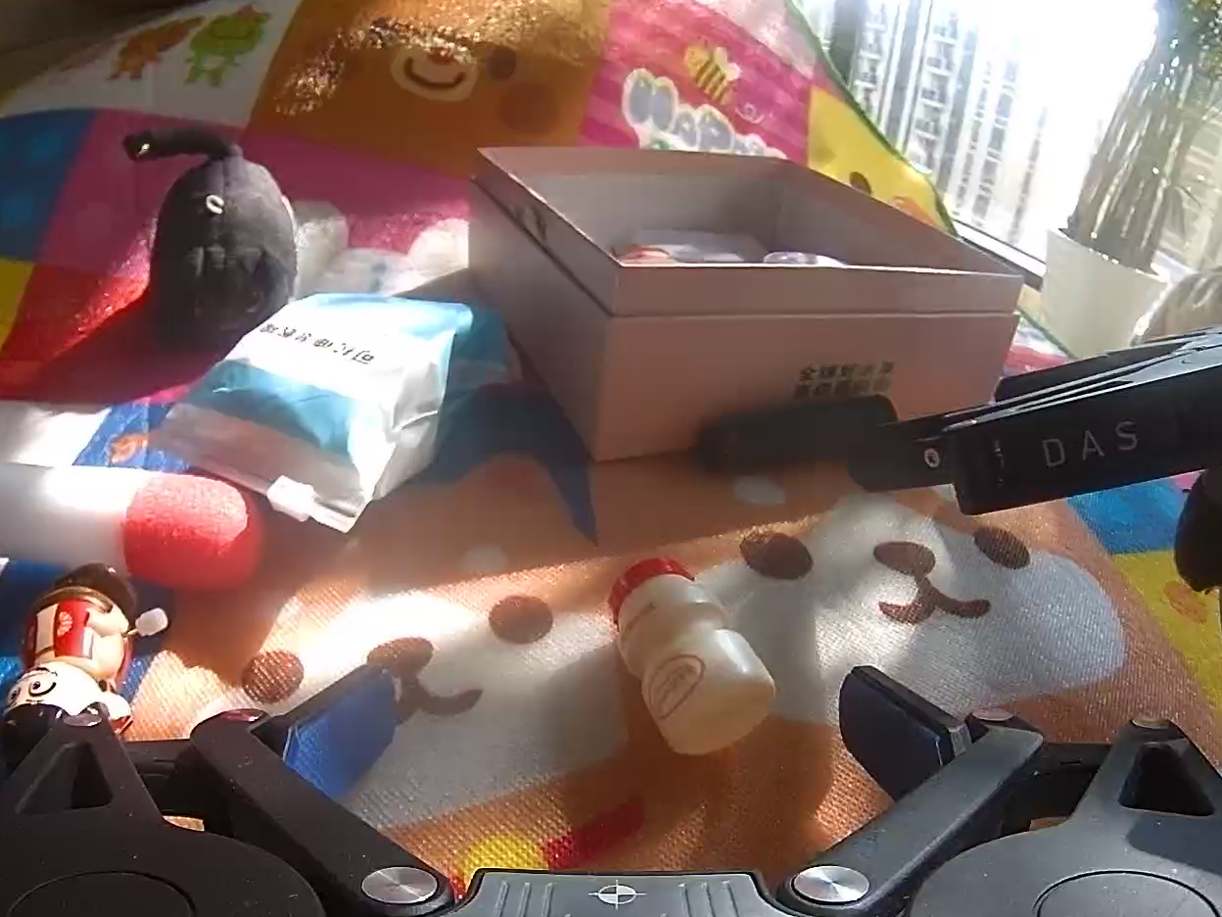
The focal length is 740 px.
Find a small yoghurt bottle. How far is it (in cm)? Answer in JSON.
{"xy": [691, 667], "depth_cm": 14.9}
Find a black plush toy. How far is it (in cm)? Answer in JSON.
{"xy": [221, 251], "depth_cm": 26.5}
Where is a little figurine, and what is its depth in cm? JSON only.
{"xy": [70, 652], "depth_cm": 12.7}
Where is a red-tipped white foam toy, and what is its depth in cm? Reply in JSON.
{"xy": [45, 515], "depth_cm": 15.5}
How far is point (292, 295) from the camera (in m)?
0.339
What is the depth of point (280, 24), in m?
0.338
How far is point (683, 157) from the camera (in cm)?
39.1
